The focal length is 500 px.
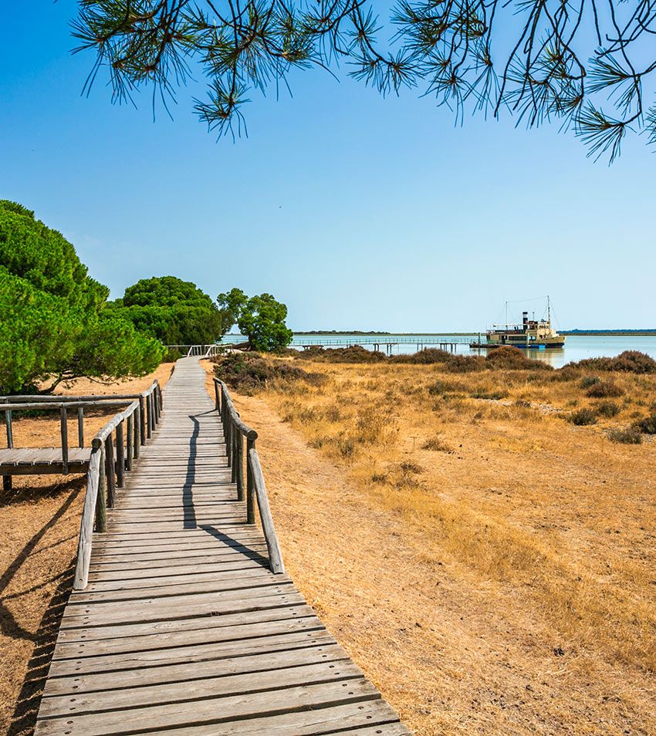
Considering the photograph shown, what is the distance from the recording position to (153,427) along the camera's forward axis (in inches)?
505

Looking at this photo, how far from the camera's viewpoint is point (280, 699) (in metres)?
3.03

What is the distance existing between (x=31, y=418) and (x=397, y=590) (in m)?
14.6

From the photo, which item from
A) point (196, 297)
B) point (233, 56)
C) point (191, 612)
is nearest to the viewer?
point (233, 56)

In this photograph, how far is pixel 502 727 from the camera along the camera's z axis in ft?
13.0

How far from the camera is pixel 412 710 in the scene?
4078mm

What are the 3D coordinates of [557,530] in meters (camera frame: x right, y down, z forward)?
(3.92, 2.77, 8.58)

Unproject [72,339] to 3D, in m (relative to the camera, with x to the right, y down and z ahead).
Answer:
(-7.32, -0.83, 14.39)

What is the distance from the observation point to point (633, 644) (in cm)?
527

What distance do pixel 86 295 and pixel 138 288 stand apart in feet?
137

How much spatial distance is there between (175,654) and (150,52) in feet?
12.9

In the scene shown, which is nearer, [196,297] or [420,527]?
[420,527]

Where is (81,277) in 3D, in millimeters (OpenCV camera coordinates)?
(-10686, -3930, 21797)

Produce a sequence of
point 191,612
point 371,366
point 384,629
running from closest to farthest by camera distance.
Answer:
1. point 191,612
2. point 384,629
3. point 371,366

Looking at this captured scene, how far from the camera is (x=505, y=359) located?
140 ft

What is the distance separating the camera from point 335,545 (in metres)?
7.76

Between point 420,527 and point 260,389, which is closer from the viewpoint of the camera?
point 420,527

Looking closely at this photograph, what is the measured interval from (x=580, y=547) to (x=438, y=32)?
24.7ft

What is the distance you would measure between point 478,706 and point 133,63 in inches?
213

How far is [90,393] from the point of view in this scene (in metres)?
21.6

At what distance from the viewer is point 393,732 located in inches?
110

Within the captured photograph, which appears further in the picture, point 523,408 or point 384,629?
point 523,408

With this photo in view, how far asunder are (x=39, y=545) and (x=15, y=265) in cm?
1405
